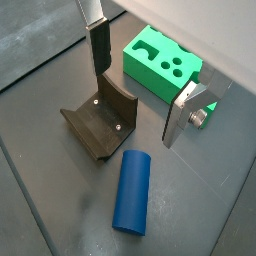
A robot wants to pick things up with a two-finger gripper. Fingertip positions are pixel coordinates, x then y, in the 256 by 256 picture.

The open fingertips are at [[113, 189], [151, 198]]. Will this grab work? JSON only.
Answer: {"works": true}

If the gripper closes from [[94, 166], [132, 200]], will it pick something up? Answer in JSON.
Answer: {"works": false, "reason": "finger_hits_object"}

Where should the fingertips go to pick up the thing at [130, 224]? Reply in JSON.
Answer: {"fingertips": [[112, 187], [153, 197]]}

